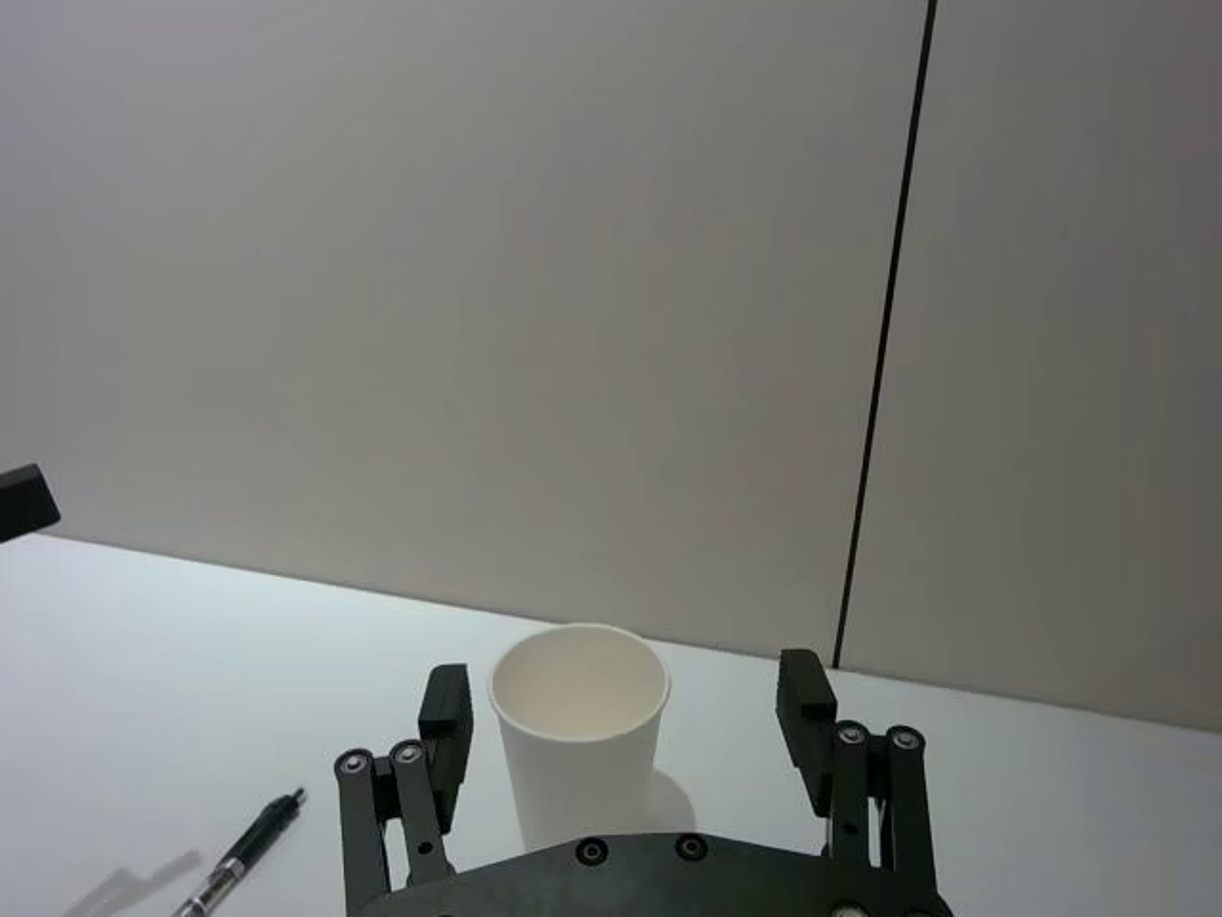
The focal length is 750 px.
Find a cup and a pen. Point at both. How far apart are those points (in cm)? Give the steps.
Cup: pixel (579, 692), depth ~ 41.0 cm
Pen: pixel (281, 810), depth ~ 41.9 cm
Offset across the image ~ 18.2 cm
Depth offset = 41.9 - 41.0 = 0.9 cm
Total distance = sqrt(offset across the image**2 + depth offset**2) = sqrt(18.2**2 + 0.9**2) = 18.2 cm
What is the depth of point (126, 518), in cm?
68.1
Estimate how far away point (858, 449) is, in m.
0.477
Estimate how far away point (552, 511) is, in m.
0.560
